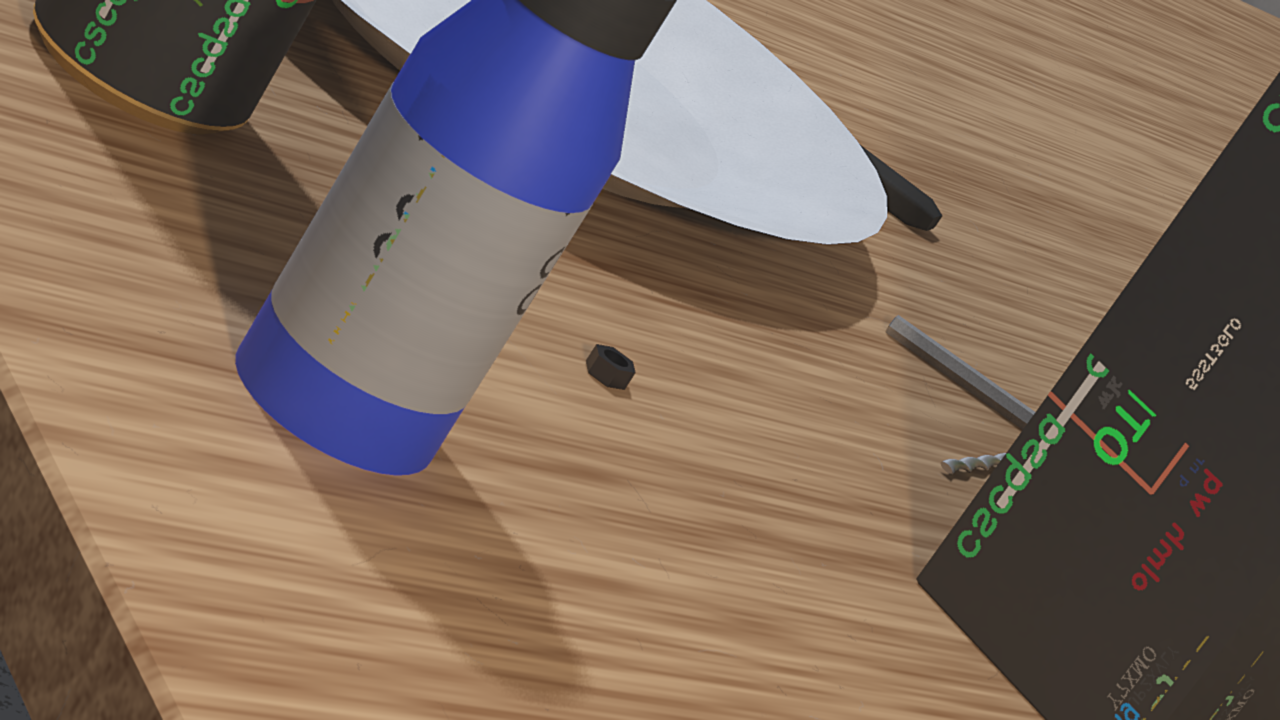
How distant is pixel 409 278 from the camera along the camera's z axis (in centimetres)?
51.4

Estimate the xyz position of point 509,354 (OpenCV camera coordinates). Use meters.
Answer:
(-0.028, -0.001, 0.615)

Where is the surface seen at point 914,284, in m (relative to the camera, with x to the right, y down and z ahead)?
(0.079, -0.022, 0.820)

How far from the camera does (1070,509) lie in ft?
1.991

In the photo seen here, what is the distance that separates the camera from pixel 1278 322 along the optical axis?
579mm

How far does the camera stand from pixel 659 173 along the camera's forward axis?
764 mm

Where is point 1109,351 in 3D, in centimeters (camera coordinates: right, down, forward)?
(10.0, -0.2, 60.4)

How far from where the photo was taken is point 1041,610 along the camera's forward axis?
609 mm

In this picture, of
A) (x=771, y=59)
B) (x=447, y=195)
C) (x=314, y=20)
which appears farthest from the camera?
(x=771, y=59)

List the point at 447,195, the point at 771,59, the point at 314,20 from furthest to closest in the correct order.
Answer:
1. the point at 771,59
2. the point at 314,20
3. the point at 447,195

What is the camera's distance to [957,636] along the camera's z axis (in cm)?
61.9

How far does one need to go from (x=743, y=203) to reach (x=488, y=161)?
0.867 ft

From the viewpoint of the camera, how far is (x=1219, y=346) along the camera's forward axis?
1.926 feet

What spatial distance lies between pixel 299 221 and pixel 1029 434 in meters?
0.165

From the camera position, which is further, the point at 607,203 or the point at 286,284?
the point at 607,203

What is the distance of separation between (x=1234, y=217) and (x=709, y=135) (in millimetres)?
254

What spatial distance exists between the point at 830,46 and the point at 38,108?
462mm

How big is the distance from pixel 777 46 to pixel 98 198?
43.1cm

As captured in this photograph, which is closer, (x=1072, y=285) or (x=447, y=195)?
(x=447, y=195)

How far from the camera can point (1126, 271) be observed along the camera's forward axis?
0.965 m

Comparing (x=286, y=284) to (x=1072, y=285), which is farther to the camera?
(x=1072, y=285)

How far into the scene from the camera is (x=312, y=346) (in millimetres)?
523

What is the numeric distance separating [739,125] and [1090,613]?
10.43 inches
